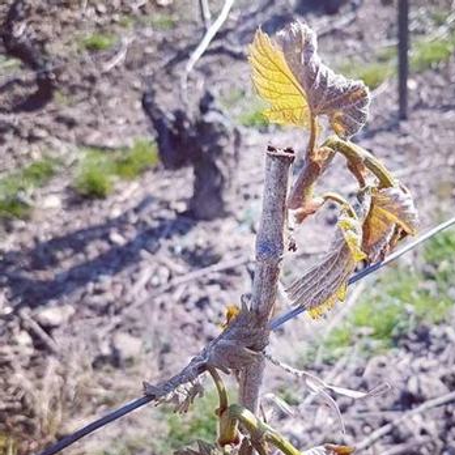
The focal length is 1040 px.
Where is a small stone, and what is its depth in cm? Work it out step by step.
Location: (55, 315)
Opposite edges: (37, 320), (75, 310)
Size in pixels = √((75 - 37)² + (320 - 310)²) = 39 px
Physical size ≈ 4.5 cm
Distance from the camera = focal length · physical size / size in pixels = 1040 · 4.5 / 39 = 120.0 cm
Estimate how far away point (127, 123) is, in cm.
151.9
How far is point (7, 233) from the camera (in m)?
1.304
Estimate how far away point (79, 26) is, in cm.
143.9
